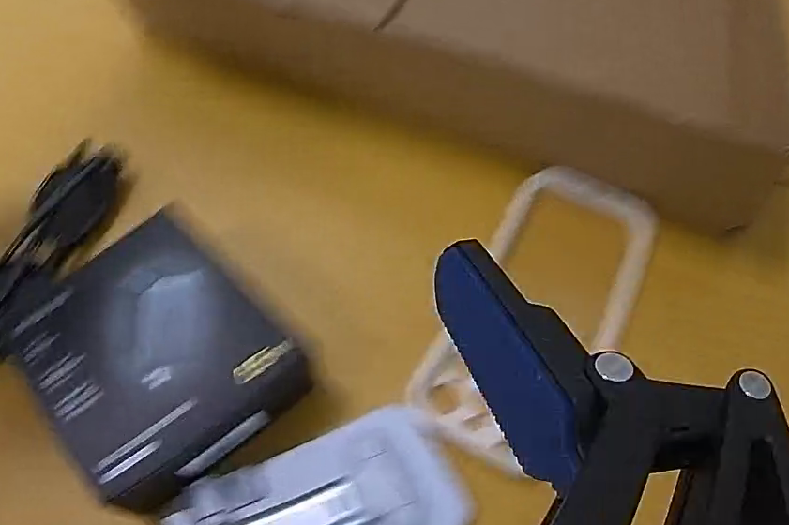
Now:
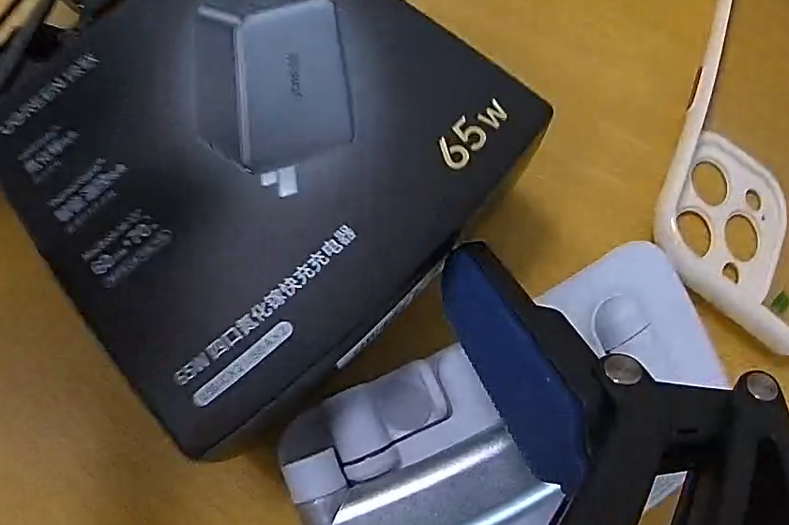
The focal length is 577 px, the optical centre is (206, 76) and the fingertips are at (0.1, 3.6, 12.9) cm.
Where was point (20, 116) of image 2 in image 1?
[24, 325]
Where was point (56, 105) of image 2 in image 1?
[45, 320]
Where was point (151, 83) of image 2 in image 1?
[96, 316]
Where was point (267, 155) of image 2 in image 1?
[154, 360]
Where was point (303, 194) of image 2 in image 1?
[171, 382]
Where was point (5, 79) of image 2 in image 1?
[8, 292]
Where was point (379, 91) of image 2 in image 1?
[211, 337]
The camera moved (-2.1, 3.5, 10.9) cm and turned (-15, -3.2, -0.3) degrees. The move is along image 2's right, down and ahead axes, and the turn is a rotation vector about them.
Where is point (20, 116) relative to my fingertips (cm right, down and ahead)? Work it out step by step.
Same point in image 1: (24, 325)
Lens distortion: too large to triangulate
Estimated depth ≈ 13.2 cm
Right of the camera = (x - centre x) · depth / focal length = (20 - 206) · 13.2 / 577 = -4.3 cm
Down from the camera = (y - centre y) · depth / focal length = (116 - 76) · 13.2 / 577 = 0.9 cm
Offset = (right, down, depth) - fingertips = (-4.3, 0.9, 13.2) - (0.1, 3.6, 12.9) = (-4.4, -2.7, 0.3) cm
Between the fingers? no
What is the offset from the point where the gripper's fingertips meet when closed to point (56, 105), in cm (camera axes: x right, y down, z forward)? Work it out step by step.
Same point in image 1: (45, 320)
Lens distortion: too large to triangulate
Estimated depth ≈ 13.1 cm
Right of the camera = (x - centre x) · depth / focal length = (56 - 206) · 13.1 / 577 = -3.4 cm
Down from the camera = (y - centre y) · depth / focal length = (105 - 76) · 13.1 / 577 = 0.7 cm
Offset = (right, down, depth) - fingertips = (-3.4, 0.7, 13.1) - (0.1, 3.6, 12.9) = (-3.5, -2.9, 0.2) cm
Between the fingers? no
